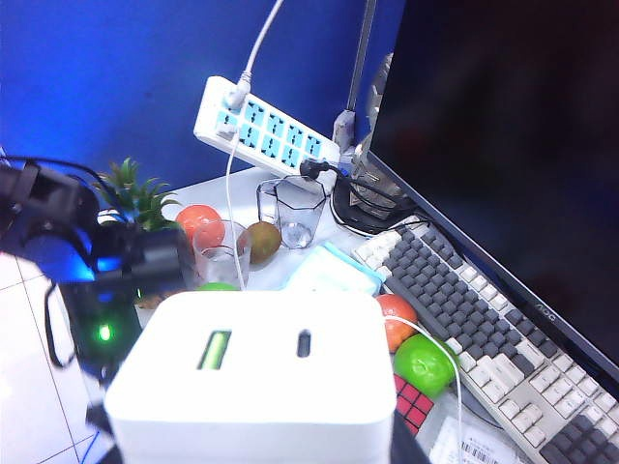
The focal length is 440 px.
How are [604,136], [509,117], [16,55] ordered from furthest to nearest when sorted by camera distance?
[16,55] > [509,117] > [604,136]

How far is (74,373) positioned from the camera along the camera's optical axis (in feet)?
1.830

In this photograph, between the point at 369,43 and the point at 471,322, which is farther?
the point at 369,43

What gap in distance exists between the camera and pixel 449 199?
0.536 meters

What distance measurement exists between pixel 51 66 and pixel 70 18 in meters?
0.064

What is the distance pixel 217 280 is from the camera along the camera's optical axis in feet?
2.036

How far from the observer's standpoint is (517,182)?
0.445m

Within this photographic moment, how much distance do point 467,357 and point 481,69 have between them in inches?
14.44

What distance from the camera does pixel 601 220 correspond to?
38.9 cm

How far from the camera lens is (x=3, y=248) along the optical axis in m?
0.335

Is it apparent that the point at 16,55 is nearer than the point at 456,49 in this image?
No

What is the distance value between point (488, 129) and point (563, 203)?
10.2 cm

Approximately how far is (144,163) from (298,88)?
299 millimetres

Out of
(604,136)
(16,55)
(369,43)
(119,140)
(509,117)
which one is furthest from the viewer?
(369,43)

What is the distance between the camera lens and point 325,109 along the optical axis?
2.860 ft

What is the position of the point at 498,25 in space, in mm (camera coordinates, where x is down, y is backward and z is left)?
(-184, -397, -165)

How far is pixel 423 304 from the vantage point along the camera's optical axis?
0.638 meters

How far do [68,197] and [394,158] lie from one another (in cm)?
39.4

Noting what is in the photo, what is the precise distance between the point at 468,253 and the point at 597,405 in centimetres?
26.5

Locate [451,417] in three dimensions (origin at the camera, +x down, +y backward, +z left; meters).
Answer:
(0.239, -0.565, -0.174)

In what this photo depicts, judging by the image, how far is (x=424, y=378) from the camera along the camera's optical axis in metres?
0.536

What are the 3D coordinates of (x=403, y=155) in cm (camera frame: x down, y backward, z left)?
(-9.8, -57.2, -11.5)

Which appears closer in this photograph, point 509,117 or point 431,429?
point 509,117
